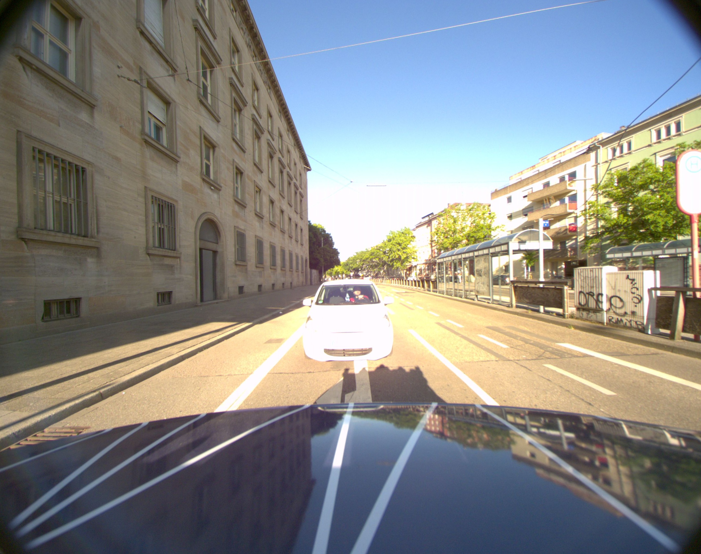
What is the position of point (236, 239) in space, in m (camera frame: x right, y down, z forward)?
(-7.34, -2.54, 15.61)

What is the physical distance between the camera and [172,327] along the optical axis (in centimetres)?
788

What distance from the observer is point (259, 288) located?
64.5 ft

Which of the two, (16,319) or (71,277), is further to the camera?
(71,277)

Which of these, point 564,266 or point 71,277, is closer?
point 71,277

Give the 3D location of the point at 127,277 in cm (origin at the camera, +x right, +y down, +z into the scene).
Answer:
(-741, -7, 813)

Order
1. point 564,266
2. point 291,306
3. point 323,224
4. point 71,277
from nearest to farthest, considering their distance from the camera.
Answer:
point 71,277 → point 291,306 → point 564,266 → point 323,224

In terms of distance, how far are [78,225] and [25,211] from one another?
118 centimetres

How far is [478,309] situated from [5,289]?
563 inches

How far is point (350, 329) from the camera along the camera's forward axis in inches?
164

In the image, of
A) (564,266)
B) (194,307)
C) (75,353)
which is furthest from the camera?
(564,266)

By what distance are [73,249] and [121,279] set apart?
5.33ft

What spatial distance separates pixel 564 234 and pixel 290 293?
3337 cm

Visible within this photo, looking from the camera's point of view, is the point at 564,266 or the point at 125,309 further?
the point at 564,266

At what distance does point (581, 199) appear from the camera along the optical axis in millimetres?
29668

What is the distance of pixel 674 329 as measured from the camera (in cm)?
469

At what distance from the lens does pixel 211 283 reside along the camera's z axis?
13.3 meters

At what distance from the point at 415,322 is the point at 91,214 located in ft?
33.9

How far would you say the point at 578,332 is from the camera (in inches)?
241

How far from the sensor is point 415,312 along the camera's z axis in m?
10.7

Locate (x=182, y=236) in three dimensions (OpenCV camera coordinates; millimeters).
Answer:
(-7416, -1917, 10782)

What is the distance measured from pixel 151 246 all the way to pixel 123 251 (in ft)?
4.20

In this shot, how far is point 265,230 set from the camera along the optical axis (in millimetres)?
21022
